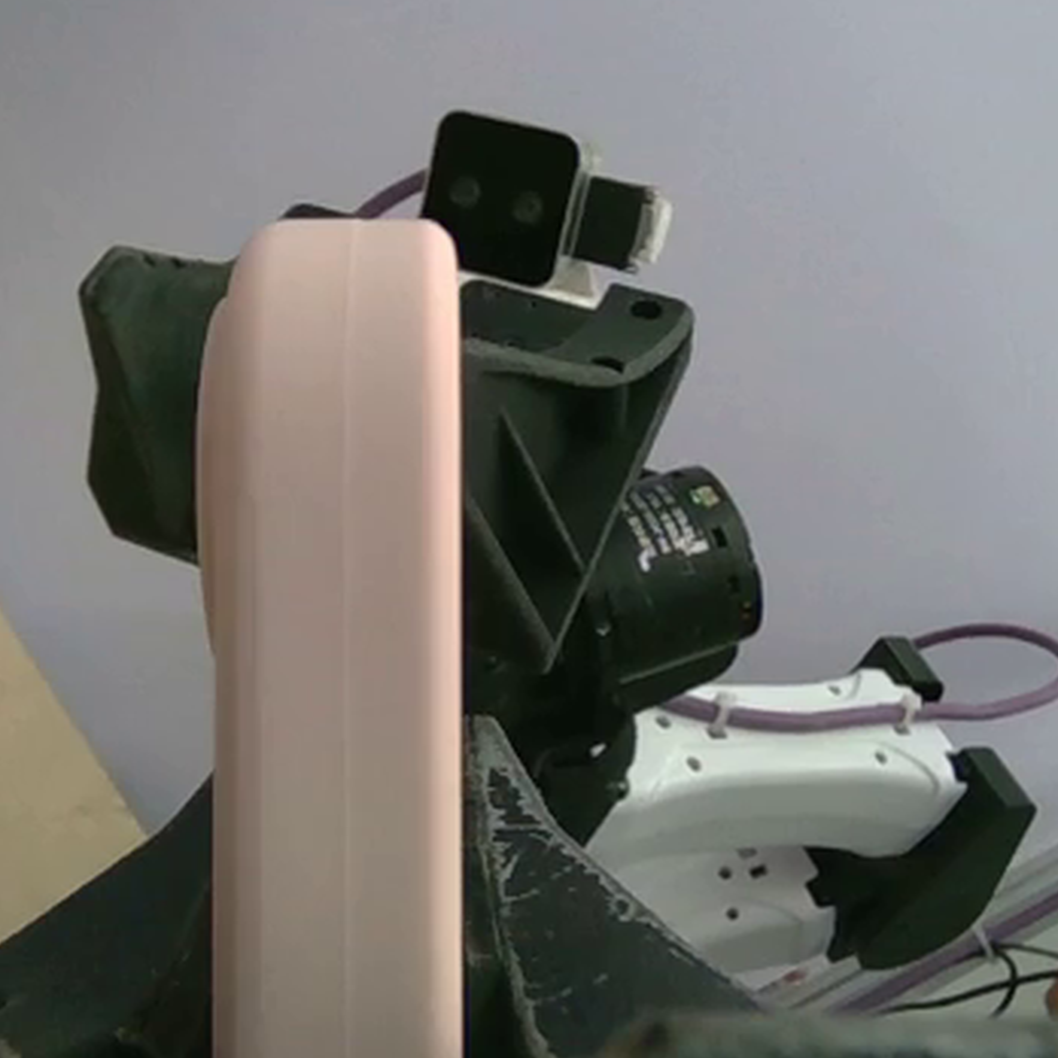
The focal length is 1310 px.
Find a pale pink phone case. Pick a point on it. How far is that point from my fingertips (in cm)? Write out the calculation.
Where the fingertips would meet: pixel (385, 745), depth ≈ 14.8 cm
Pale pink phone case: pixel (332, 366), depth ≈ 7.6 cm
Forward = object depth − fingertip depth = 7.6 − 14.8 = -7.2 cm
Right of the fingertips ≈ 0.1 cm
Down from the fingertips ≈ -3.4 cm
Total distance = √(forward² + right² + down²) = √((-7.2)² + 0.1² + (-3.4)²) = 8.0 cm
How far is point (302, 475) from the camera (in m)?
0.075
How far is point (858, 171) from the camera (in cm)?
78.5
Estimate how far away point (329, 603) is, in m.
0.073
